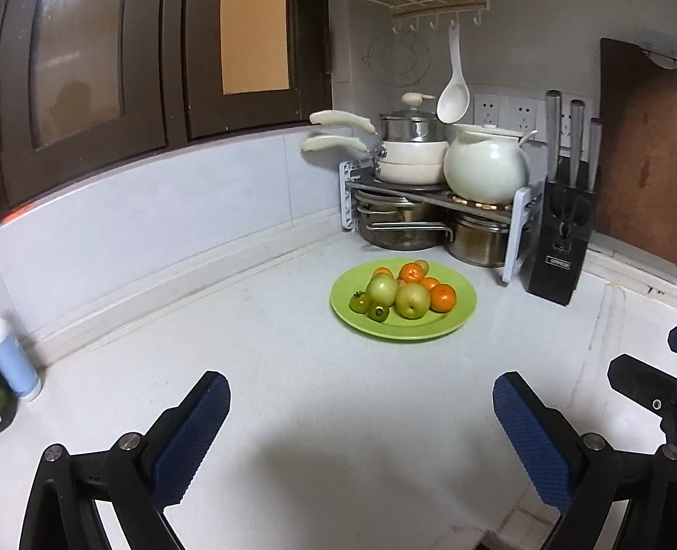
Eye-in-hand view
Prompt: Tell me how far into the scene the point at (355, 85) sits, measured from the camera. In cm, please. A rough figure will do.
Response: The camera is 65 centimeters from the point at (355, 85).

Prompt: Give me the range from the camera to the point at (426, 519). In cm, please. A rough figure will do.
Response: It's roughly 20 centimeters from the lens.

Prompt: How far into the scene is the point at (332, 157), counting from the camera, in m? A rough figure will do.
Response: The depth is 0.69 meters.

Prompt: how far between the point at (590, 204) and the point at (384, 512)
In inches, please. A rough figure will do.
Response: That's roughly 18 inches.

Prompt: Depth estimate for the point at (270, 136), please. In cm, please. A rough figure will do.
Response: Close to 57 centimeters.

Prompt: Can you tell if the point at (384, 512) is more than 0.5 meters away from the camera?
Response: No.

